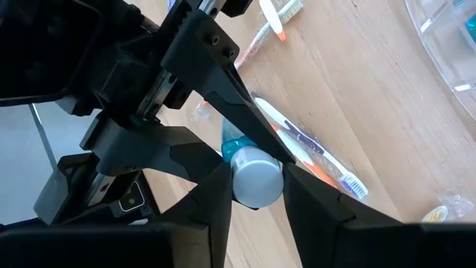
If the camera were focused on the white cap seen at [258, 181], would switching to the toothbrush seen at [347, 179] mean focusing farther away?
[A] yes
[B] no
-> A
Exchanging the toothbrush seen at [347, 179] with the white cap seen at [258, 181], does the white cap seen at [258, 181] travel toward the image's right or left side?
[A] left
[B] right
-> B
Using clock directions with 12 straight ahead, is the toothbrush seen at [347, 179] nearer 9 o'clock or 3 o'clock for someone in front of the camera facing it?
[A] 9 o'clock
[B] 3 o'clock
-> A
